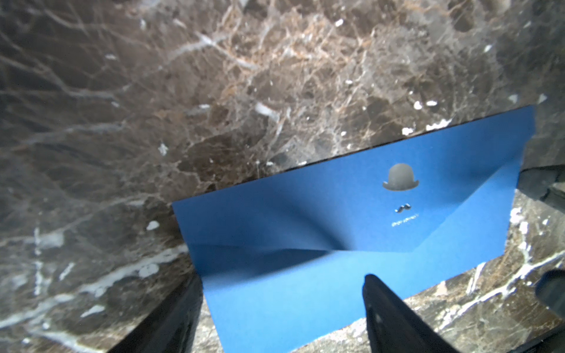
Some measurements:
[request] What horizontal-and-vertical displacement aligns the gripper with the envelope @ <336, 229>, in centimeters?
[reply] 3.2 centimetres right and 1.3 centimetres up in the gripper's frame.
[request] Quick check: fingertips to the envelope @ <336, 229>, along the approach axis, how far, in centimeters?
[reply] 2.1 centimetres in the pointing direction.
